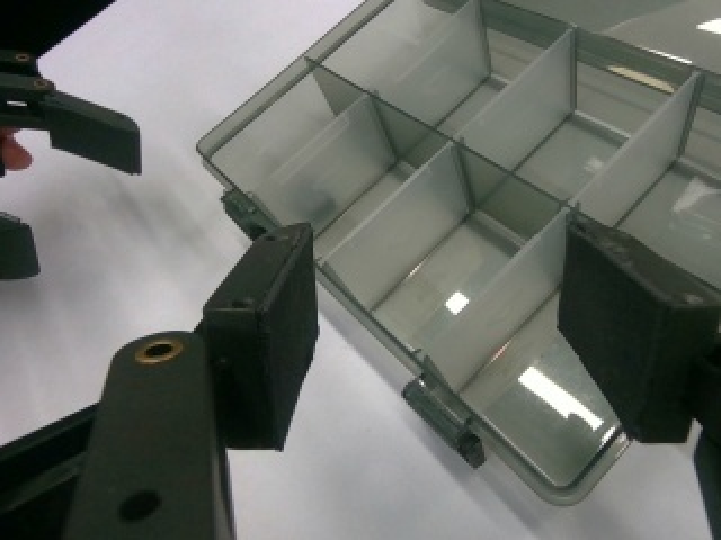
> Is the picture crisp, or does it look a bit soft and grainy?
A bit soft and grainy
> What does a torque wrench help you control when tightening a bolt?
How tightly it is turned
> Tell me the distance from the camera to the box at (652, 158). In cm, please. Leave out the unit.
16
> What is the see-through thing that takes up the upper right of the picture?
A plastic compartment box
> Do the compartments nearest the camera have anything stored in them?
No, the nearest compartments look empty.
